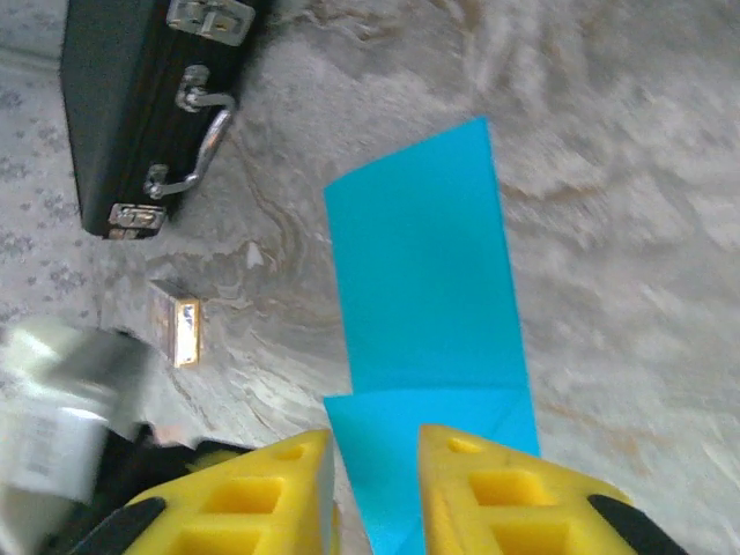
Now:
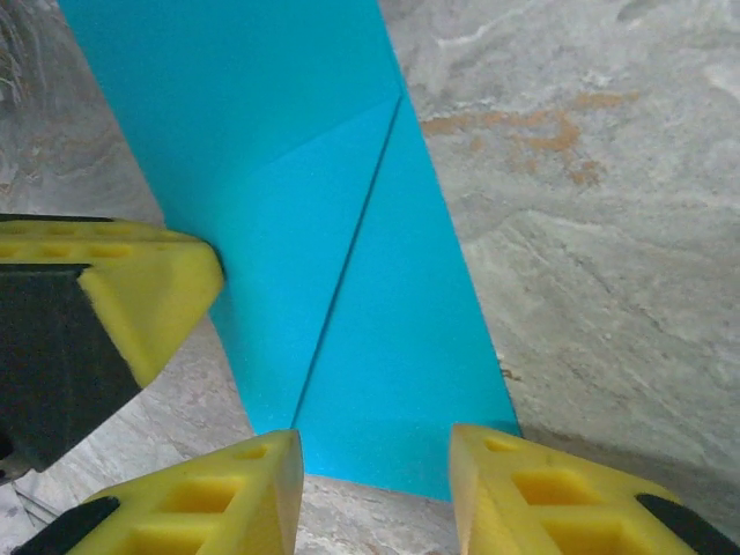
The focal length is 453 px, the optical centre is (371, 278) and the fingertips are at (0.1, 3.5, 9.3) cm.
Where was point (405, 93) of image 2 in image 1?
[528, 389]
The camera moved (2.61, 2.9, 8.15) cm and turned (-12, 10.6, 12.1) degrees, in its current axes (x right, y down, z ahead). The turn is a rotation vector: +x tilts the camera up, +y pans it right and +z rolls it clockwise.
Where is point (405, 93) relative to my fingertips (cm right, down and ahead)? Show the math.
In image 1: (528, 389)
Lens distortion: small
Without the rotation = (528, 389) rotated by (12, -10.6, -12.1) degrees = (445, 265)
Disparity in y = 265 - 93 = 172 px
Pixels from centre = 265 - 278 = -13 px
Depth = (focal length * move down - pixels from centre * move ahead) / disparity = (453 * 2.9 - (-13) * 8.15) / 172 = (1313.7 - (-105.95)) / 172 = 1419.65 / 172 = 8.3 cm
Right of the camera = (x - centre x) * depth / focal length = (405 - 371) * 8.3 / 453 = 0.6 cm
Down from the camera = (y - centre y) * depth / focal length = (93 - 278) * 8.3 / 453 = -3.4 cm
From the fingertips = (right, down, depth) - fingertips = (0.6, -3.4, 8.3) - (0.1, 3.5, 9.3) = (0.5, -6.9, -1.0) cm
Between the fingers? no
